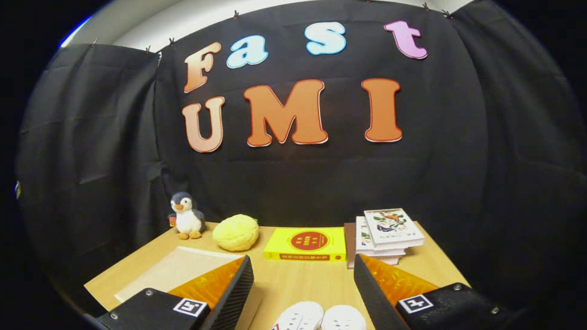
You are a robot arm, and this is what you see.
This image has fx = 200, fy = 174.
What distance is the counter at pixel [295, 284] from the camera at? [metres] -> 0.444
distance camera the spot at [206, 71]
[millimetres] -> 963
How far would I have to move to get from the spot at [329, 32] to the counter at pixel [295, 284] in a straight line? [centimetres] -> 118.5
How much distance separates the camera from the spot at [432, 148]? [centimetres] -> 74.0
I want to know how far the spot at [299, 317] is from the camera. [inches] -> 11.4
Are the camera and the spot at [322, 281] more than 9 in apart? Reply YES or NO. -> YES
